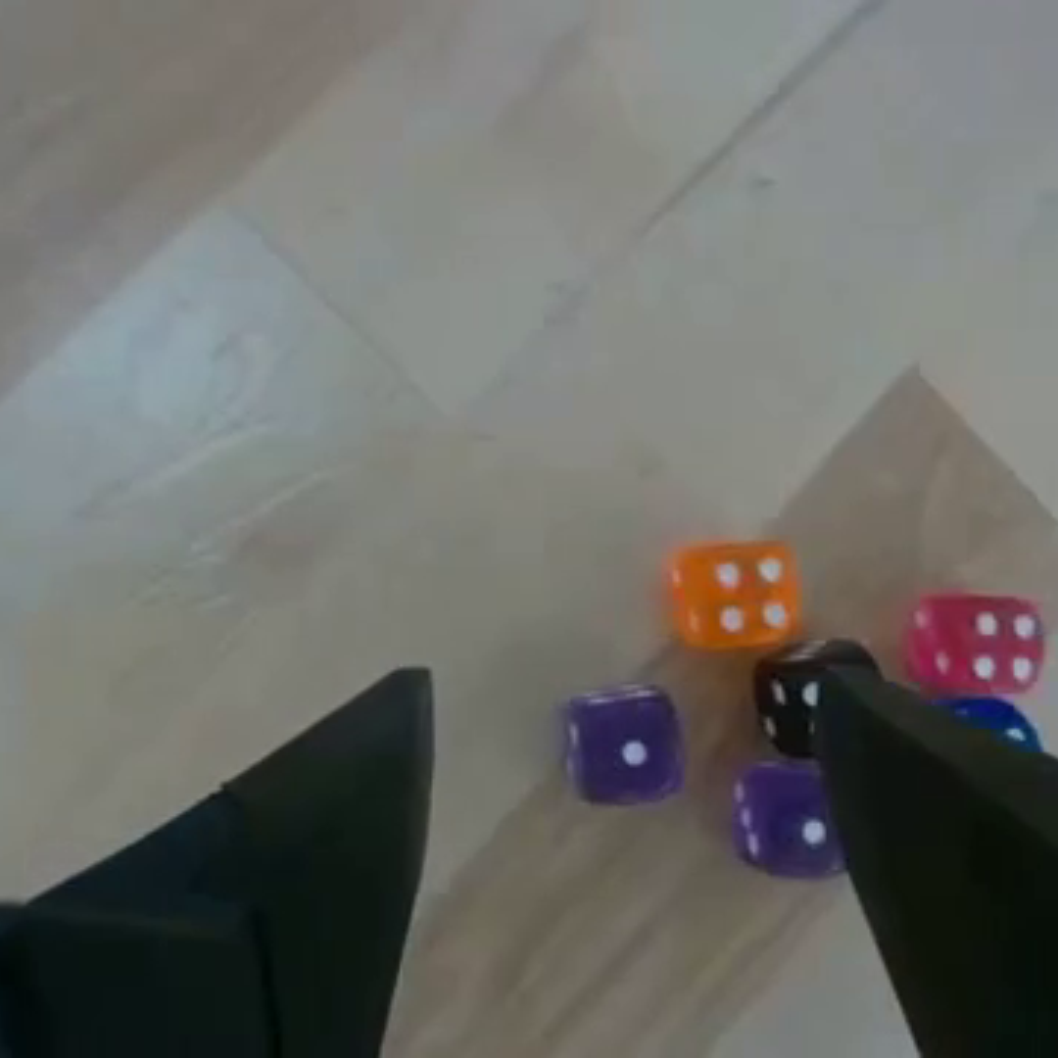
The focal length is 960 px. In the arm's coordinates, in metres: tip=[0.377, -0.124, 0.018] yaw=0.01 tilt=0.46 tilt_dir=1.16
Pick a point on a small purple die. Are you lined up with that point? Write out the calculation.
Small purple die: pixel (618, 721)
Going straight down, the gripper lands at: (602, 692)
Error right in the picture ~ 0.002 m
Error up in the picture ~ -0.003 m
Picture right, in the arm's axes = (cos(yaw), sin(yaw)) = (cos(0.01), sin(0.01)) = (1.000, 0.010)
Picture up, in the arm's axes = (-sin(yaw), cos(yaw)) = (-0.010, 1.000)
Move = error right * picture right + error up * picture up = 0.002 * (1.000, 0.010) + (-0.003) * (-0.010, 1.000) = (0.002, -0.003) m
New position = tip + move = (0.377, -0.124) + (0.002, -0.003) = (0.379, -0.127) m
Length of the move = sqrt(0.002**2 + (-0.003)**2) = 0.004 m
Lined up (within 0.02 m)? 0.004 < 0.02, so yes
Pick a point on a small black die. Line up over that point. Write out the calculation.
Small black die: pixel (789, 674)
Going straight down, the gripper lands at: (602, 692)
Error right in the picture ~ 0.026 m
Error up in the picture ~ 0.003 m
Picture right, in the arm's axes = (cos(yaw), sin(yaw)) = (cos(0.01), sin(0.01)) = (1.000, 0.010)
Picture up, in the arm's axes = (-sin(yaw), cos(yaw)) = (-0.010, 1.000)
Move = error right * picture right + error up * picture up = 0.026 * (1.000, 0.010) + 0.003 * (-0.010, 1.000) = (0.026, 0.003) m
New position = tip + move = (0.377, -0.124) + (0.026, 0.003) = (0.403, -0.121) m
Length of the move = sqrt(0.026**2 + 0.003**2) = 0.026 m
Lined up already (within 0.02 m)? 0.026 >= 0.02, so no
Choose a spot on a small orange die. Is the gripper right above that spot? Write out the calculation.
Small orange die: pixel (730, 577)
Going straight down, the gripper lands at: (602, 692)
Error right in the picture ~ 0.016 m
Error up in the picture ~ 0.016 m
Picture right, in the arm's axes = (cos(yaw), sin(yaw)) = (cos(0.01), sin(0.01)) = (1.000, 0.010)
Picture up, in the arm's axes = (-sin(yaw), cos(yaw)) = (-0.010, 1.000)
Move = error right * picture right + error up * picture up = 0.016 * (1.000, 0.010) + 0.016 * (-0.010, 1.000) = (0.016, 0.016) m
New position = tip + move = (0.377, -0.124) + (0.016, 0.016) = (0.393, -0.108) m
Length of the move = sqrt(0.016**2 + 0.016**2) = 0.023 m
Lined up (within 0.02 m)? 0.023 >= 0.02, so no
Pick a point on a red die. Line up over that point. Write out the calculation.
Red die: pixel (977, 636)
Going straight down, the gripper lands at: (602, 692)
Error right in the picture ~ 0.053 m
Error up in the picture ~ 0.007 m
Picture right, in the arm's axes = (cos(yaw), sin(yaw)) = (cos(0.01), sin(0.01)) = (1.000, 0.010)
Picture up, in the arm's axes = (-sin(yaw), cos(yaw)) = (-0.010, 1.000)
Move = error right * picture right + error up * picture up = 0.053 * (1.000, 0.010) + 0.007 * (-0.010, 1.000) = (0.053, 0.008) m
New position = tip + move = (0.377, -0.124) + (0.053, 0.008) = (0.430, -0.116) m
Length of the move = sqrt(0.053**2 + 0.008**2) = 0.054 m
Lined up already (within 0.02 m)? 0.054 >= 0.02, so no
